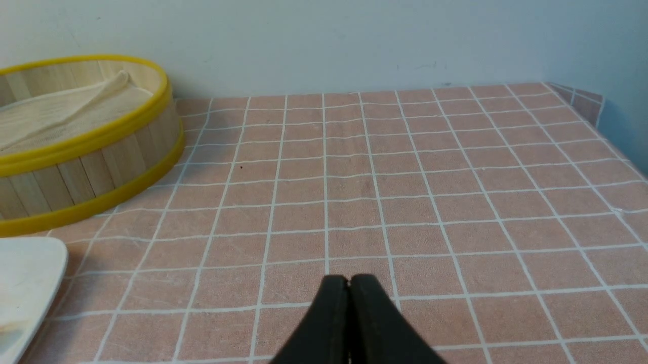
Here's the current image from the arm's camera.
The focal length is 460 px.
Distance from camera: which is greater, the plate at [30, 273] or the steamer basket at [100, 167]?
The steamer basket
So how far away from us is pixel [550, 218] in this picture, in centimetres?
36.8 cm
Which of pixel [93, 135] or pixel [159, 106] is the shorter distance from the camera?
Pixel [93, 135]
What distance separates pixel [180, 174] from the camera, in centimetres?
46.9 cm
